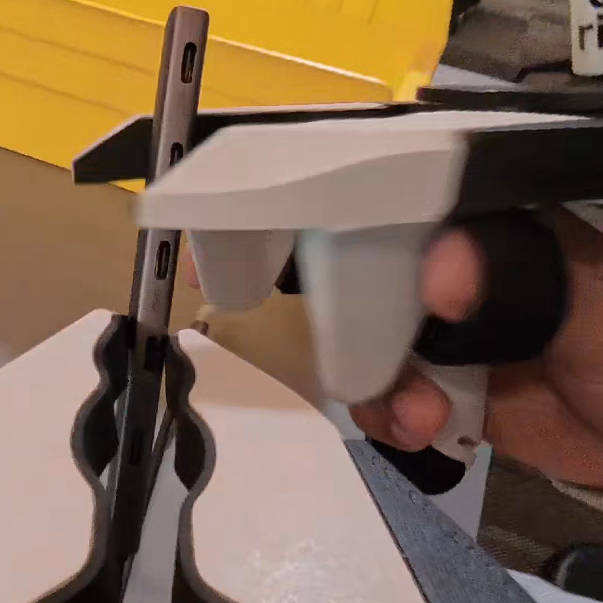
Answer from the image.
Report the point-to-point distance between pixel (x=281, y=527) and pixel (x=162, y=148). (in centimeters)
around 9.1 cm
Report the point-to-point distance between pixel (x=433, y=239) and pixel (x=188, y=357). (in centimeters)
around 5.7 cm
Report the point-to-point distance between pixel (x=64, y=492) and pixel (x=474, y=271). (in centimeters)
around 9.4 cm
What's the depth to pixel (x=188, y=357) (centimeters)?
around 11.1 cm
